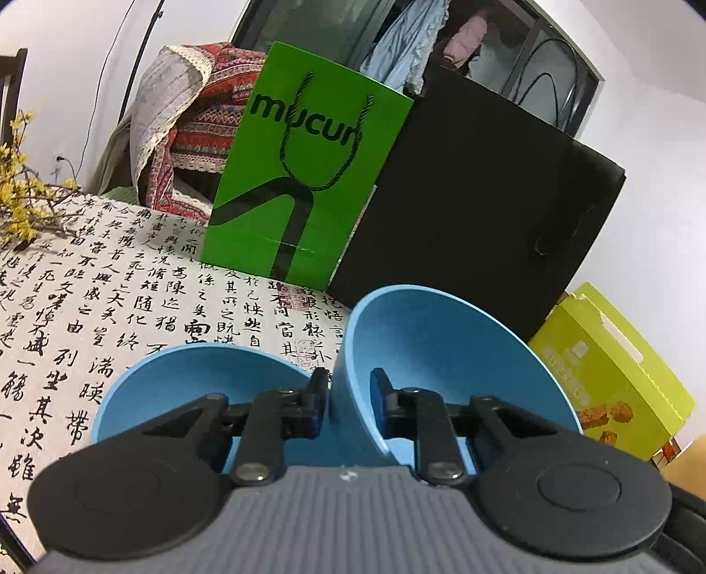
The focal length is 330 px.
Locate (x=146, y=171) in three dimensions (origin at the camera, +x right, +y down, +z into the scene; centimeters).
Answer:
(-47.0, -28.4, 62.0)

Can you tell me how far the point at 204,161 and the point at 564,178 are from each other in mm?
850

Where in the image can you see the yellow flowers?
(22, 194)

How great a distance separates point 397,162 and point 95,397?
0.382m

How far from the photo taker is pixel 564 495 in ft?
0.144

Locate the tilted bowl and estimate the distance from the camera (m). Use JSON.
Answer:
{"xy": [441, 353], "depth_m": 0.207}

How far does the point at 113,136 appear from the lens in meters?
0.776

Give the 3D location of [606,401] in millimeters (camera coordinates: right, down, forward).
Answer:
(272, 114, 260)

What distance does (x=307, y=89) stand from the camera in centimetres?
30.0

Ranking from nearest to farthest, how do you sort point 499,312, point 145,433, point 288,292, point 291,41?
point 145,433 → point 499,312 → point 288,292 → point 291,41

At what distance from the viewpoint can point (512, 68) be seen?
1.659 metres

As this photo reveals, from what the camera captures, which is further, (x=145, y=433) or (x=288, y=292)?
(x=288, y=292)

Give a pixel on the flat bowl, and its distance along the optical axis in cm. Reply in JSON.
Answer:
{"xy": [199, 375], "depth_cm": 18.7}

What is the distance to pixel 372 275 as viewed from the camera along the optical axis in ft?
1.376

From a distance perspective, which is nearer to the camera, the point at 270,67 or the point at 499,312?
the point at 270,67

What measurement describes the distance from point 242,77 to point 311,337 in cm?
77.3

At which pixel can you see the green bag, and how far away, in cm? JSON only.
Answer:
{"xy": [305, 168], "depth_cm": 35.0}

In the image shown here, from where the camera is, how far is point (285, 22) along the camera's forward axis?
4.296 feet

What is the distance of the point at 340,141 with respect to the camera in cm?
34.0

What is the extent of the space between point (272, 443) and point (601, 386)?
355mm

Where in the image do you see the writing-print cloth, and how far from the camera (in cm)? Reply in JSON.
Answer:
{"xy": [110, 309], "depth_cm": 25.6}

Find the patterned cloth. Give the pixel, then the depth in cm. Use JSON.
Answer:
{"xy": [194, 119], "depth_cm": 73.0}

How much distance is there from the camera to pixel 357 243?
0.413m
